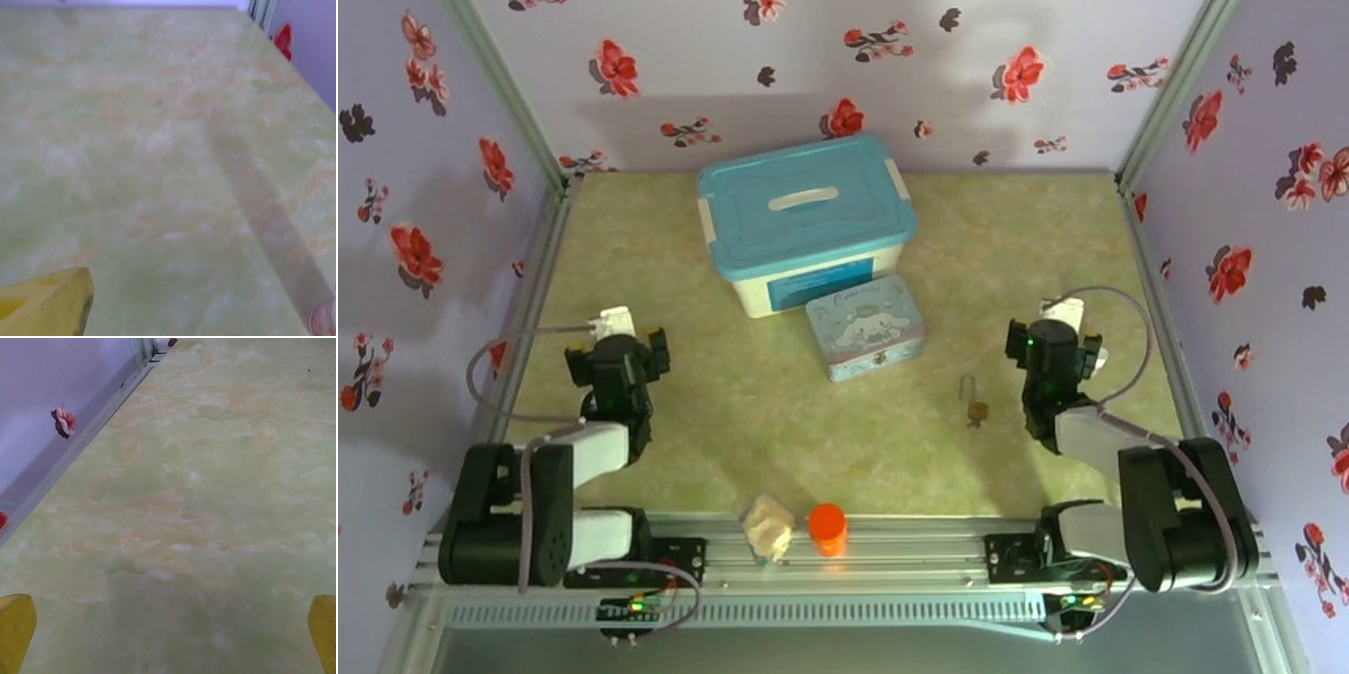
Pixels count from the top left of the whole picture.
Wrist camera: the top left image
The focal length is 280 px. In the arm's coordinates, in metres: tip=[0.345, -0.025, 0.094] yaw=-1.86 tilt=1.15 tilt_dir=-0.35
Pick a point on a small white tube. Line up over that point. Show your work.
Small white tube: pixel (325, 321)
Spot straight below the gripper: (194, 330)
Error right in the picture ≈ 0.073 m
Error up in the picture ≈ 0.002 m
Picture right, in the arm's axes = (cos(yaw), sin(yaw)) = (cos(-1.86), sin(-1.86)) = (-0.285, -0.958)
Picture up, in the arm's axes = (-sin(yaw), cos(yaw)) = (0.958, -0.285)
Move = error right × picture right + error up × picture up = 0.073 × (-0.285, -0.958) + 0.002 × (0.958, -0.285) = (-0.019, -0.071) m
Target = tip + move = (0.345, -0.025) + (-0.019, -0.071) = (0.326, -0.096) m
Distance to move = √((-0.019)² + (-0.071)²) = 0.073 m
Lined up before moving (within 0.02 m)? 0.073 ≥ 0.02, so no
